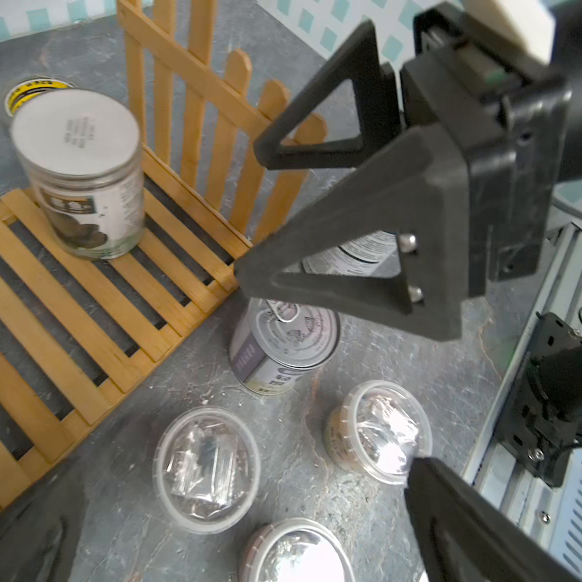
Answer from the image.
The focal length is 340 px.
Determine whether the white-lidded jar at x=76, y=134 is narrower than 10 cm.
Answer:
yep
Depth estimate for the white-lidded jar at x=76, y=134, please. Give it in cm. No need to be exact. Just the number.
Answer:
24
